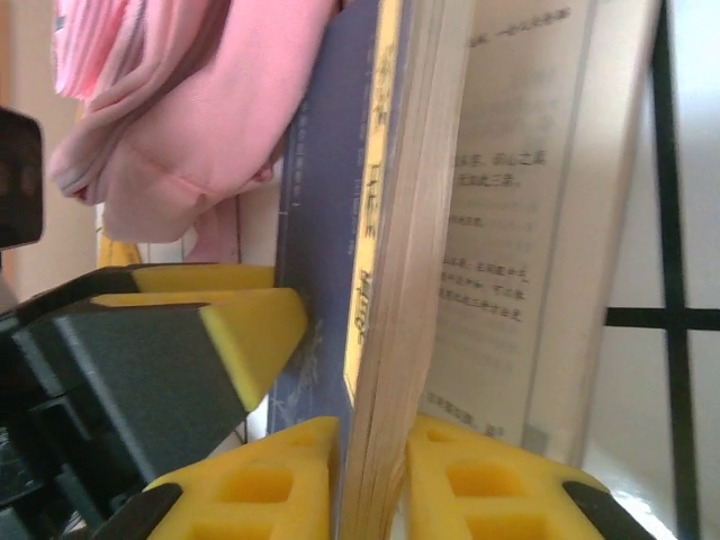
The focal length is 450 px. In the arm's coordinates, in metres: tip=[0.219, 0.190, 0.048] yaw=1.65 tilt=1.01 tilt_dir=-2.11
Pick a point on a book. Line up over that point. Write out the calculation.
Book: pixel (548, 126)
Where the gripper would land: (487, 407)
Gap right in the picture: about 0.021 m
Gap up in the picture: about 0.068 m
Picture right, in the arm's axes = (cos(yaw), sin(yaw)) = (cos(1.65), sin(1.65)) = (-0.079, 0.997)
Picture up, in the arm's axes = (-sin(yaw), cos(yaw)) = (-0.997, -0.079)
Move = gap right * picture right + gap up * picture up = 0.021 * (-0.079, 0.997) + 0.068 * (-0.997, -0.079) = (-0.069, 0.016) m
New position = tip + move = (0.219, 0.190) + (-0.069, 0.016) = (0.150, 0.206) m
Length of the move = sqrt((-0.069)^2 + 0.016^2) = 0.071 m
Lined up before the move (within 0.02 m)? 0.071 >= 0.02, so no
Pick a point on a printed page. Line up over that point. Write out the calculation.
Printed page: pixel (529, 47)
Where the gripper would land: (487, 407)
Gap right in the picture: about 0.018 m
Gap up in the picture: about 0.088 m
Picture right, in the arm's axes = (cos(yaw), sin(yaw)) = (cos(1.65), sin(1.65)) = (-0.079, 0.997)
Picture up, in the arm's axes = (-sin(yaw), cos(yaw)) = (-0.997, -0.079)
Move = gap right * picture right + gap up * picture up = 0.018 * (-0.079, 0.997) + 0.088 * (-0.997, -0.079) = (-0.089, 0.011) m
New position = tip + move = (0.219, 0.190) + (-0.089, 0.011) = (0.130, 0.201) m
Length of the move = sqrt((-0.089)^2 + 0.011^2) = 0.090 m
Lined up before the move (within 0.02 m)? 0.090 >= 0.02, so no
